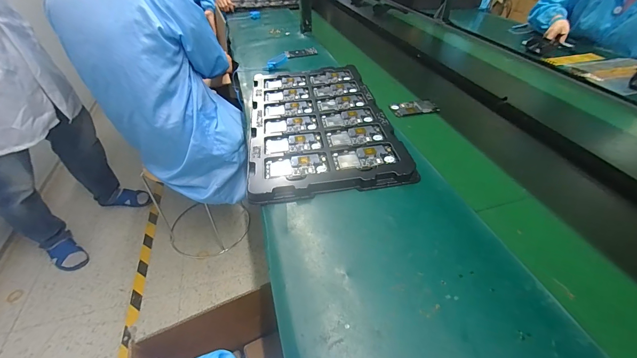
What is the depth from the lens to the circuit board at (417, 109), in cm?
79.9
